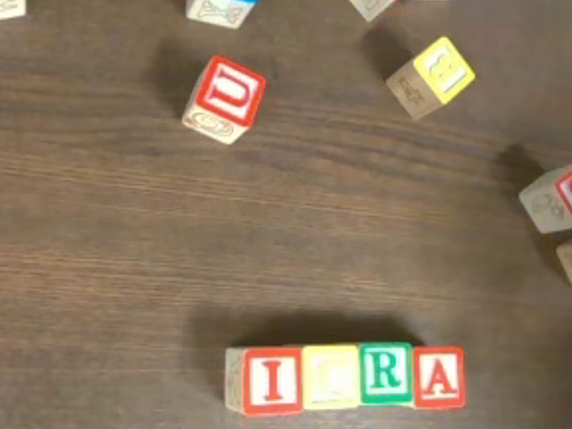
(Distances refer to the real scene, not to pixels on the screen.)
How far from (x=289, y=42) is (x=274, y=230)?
0.11 meters

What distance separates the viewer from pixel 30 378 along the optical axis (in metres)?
0.29

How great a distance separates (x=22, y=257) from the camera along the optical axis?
299 mm

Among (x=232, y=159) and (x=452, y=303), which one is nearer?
(x=232, y=159)

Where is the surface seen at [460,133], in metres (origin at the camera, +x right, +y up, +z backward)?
(0.107, 0.050, -0.407)

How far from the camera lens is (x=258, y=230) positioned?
0.35 meters

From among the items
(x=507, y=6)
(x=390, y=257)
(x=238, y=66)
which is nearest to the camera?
(x=238, y=66)

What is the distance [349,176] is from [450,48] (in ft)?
0.31

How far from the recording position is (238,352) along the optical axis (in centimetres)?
30.9

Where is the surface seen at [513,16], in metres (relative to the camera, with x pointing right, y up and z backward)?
(0.151, 0.132, -0.440)

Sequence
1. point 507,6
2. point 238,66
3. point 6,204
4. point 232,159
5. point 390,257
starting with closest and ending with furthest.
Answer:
point 6,204
point 238,66
point 232,159
point 390,257
point 507,6

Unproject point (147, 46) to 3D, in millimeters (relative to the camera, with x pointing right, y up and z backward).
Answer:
(-74, 90, -341)

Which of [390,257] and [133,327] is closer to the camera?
[133,327]

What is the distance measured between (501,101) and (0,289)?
32.0 cm

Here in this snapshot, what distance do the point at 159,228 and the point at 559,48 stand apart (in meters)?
0.30

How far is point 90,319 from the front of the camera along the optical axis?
30.6cm

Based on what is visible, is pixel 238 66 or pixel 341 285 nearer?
pixel 238 66

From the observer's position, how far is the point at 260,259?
1.124 ft

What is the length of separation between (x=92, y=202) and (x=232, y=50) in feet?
0.38

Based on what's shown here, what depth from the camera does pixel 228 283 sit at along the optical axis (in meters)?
0.33

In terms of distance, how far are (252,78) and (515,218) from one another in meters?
0.19

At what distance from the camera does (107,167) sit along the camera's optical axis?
1.056 feet

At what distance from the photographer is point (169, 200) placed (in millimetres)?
331
